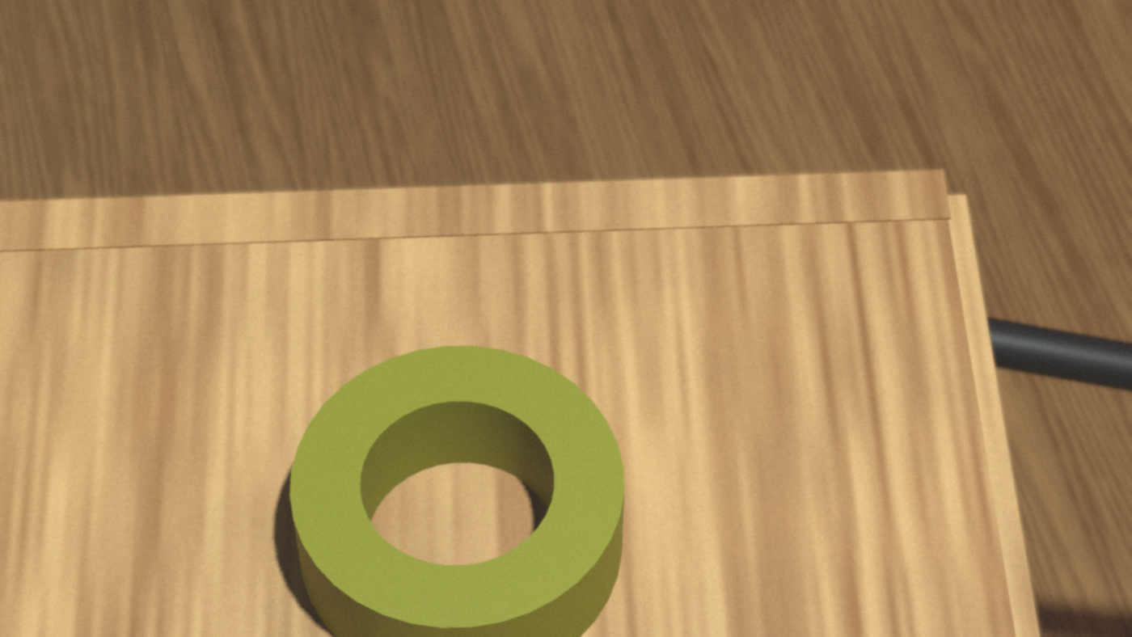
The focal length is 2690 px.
The point at 219,276 sits 19 in from the camera.
The depth at the point at 748,451 is 18 in.
From the look of it, the point at 1102,278 is 38 in from the camera.
The camera is separated from the point at 860,619 by 18 in.
